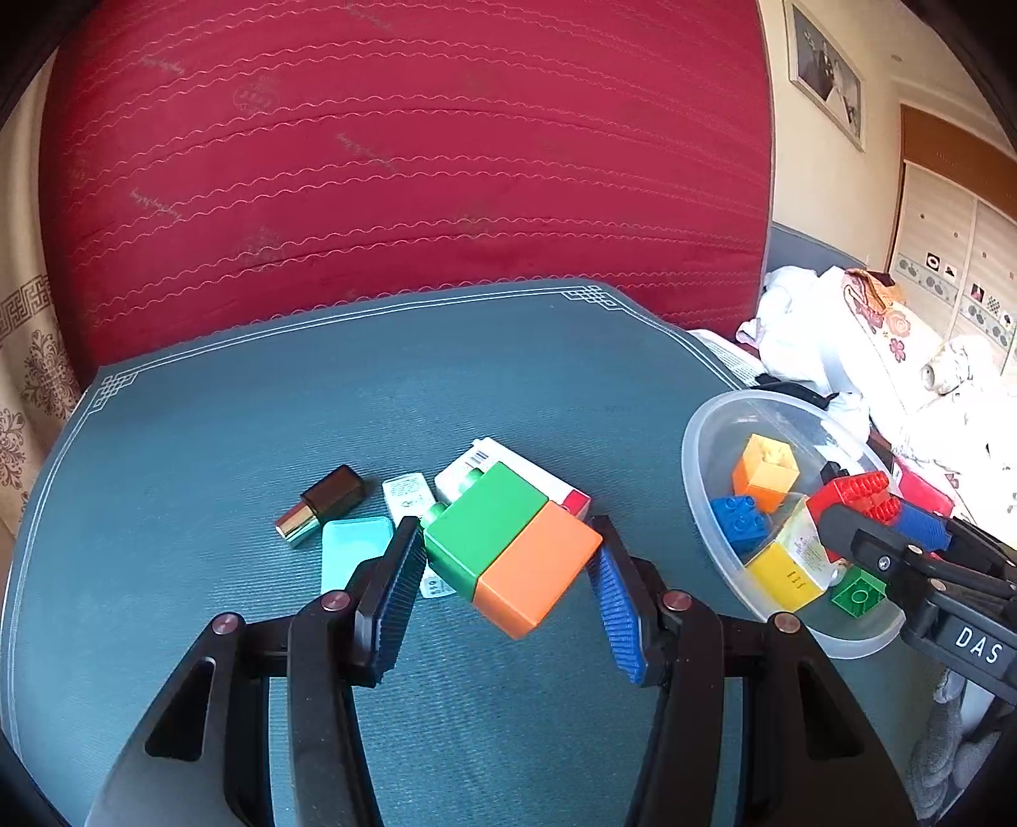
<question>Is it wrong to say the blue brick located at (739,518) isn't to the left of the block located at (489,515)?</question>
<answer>no</answer>
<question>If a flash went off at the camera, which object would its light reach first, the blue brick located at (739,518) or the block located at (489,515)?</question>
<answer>the block</answer>
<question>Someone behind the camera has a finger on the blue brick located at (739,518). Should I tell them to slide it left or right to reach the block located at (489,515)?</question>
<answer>left</answer>
